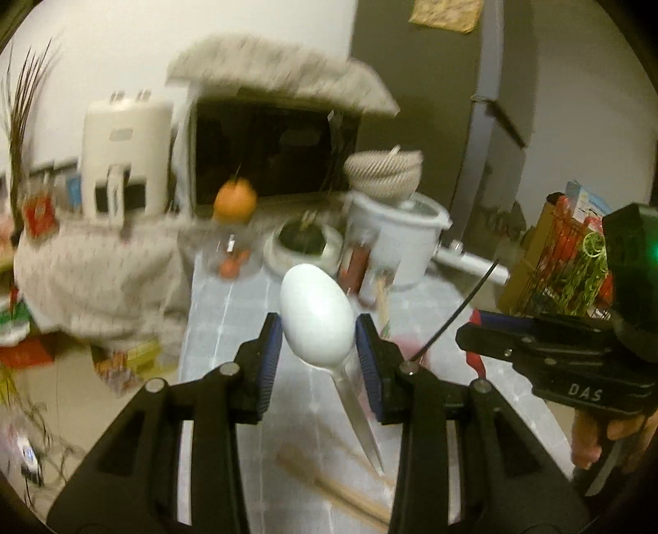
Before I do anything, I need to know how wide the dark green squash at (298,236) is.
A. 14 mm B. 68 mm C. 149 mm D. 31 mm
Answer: B.
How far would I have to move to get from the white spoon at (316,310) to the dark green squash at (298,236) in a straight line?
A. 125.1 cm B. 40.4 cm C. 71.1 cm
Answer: B.
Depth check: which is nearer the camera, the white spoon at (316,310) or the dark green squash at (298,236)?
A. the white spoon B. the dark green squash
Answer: A.
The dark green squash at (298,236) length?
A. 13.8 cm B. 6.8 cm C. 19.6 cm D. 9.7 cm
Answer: D.
